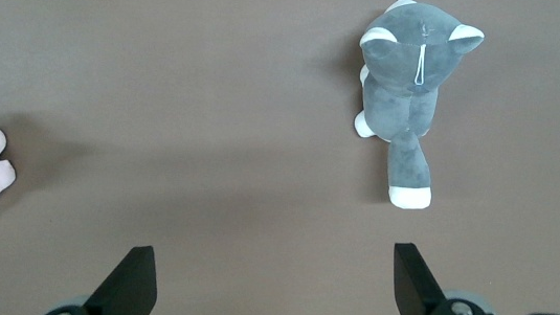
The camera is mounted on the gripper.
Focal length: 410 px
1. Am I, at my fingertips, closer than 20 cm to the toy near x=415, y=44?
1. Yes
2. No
2
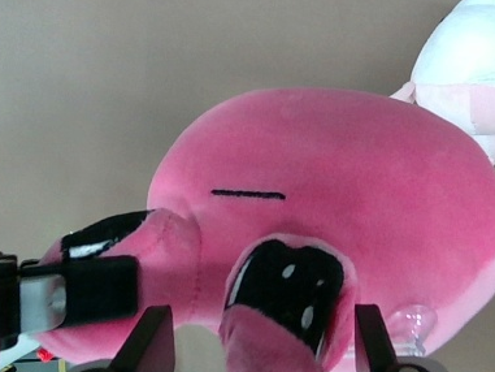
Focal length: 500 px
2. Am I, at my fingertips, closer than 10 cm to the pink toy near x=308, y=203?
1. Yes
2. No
1
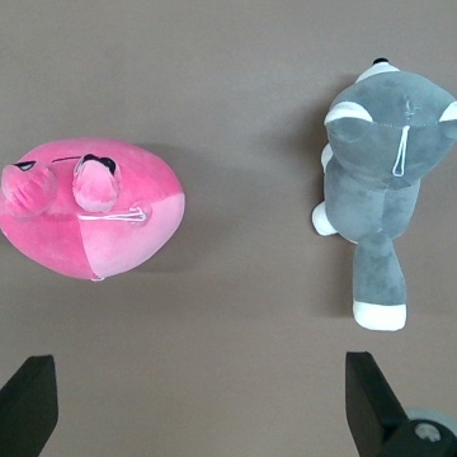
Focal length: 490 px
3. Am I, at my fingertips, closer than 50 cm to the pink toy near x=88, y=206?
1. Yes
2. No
1
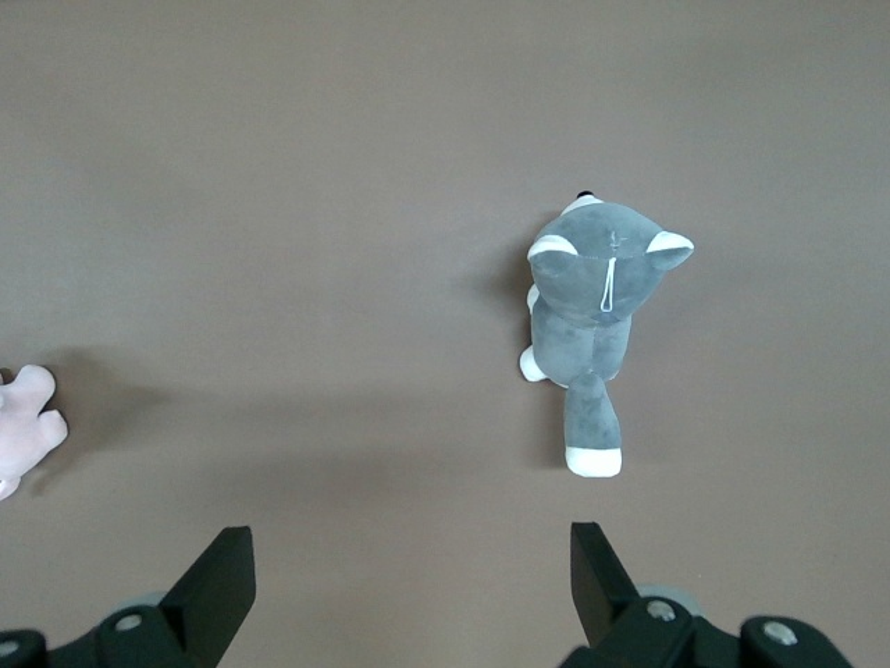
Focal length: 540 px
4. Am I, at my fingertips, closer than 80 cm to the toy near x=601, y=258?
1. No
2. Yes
2
